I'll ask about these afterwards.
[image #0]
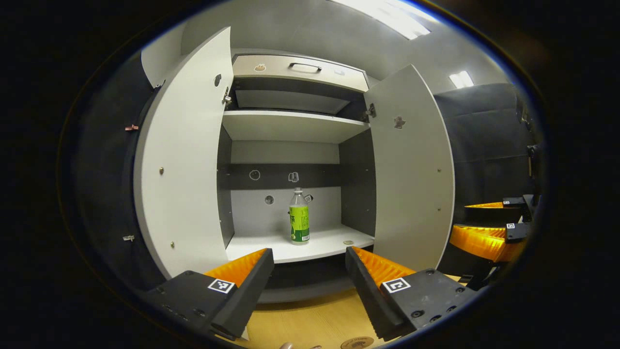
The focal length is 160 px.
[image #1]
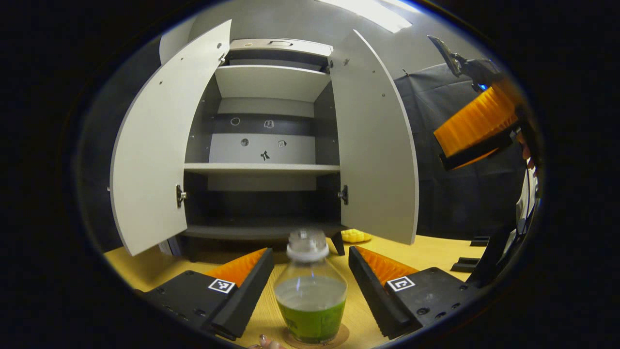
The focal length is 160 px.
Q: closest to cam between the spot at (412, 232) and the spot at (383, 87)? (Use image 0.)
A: The spot at (412, 232)
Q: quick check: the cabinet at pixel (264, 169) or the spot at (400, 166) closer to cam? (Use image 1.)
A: The spot at (400, 166)
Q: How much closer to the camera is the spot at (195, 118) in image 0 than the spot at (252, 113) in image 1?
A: 46.0 cm
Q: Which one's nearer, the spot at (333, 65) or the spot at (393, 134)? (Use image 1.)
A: The spot at (393, 134)
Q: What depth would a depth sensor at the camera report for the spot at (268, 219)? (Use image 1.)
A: 56.1 cm
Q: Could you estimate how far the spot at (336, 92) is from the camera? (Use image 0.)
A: 50.5 cm
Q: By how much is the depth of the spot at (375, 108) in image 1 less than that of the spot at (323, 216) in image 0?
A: 38.0 cm
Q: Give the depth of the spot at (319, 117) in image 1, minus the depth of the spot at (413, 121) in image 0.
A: 36.5 cm
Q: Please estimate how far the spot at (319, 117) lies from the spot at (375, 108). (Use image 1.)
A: 40.4 cm
